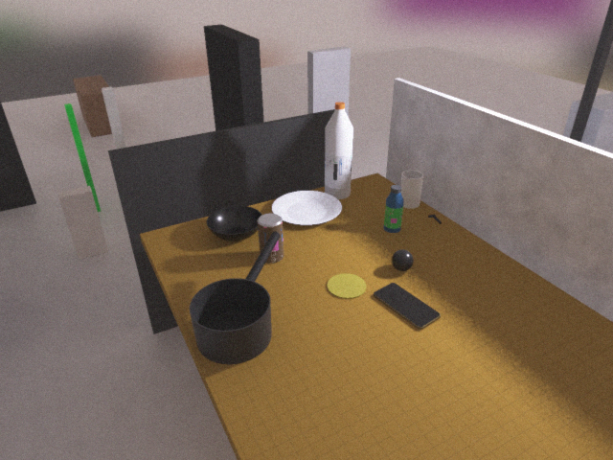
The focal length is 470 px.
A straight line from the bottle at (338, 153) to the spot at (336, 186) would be 0.12 meters long.
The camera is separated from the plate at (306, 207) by 1.53 meters.
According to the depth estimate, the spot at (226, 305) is 1.10 meters from the camera.
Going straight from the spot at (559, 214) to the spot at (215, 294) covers 0.87 meters.
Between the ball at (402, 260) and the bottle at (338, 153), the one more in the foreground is the ball.
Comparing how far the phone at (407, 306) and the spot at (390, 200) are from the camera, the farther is the spot at (390, 200).
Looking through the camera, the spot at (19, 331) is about 1.96 meters away.
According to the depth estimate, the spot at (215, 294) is 1.07 meters from the camera.
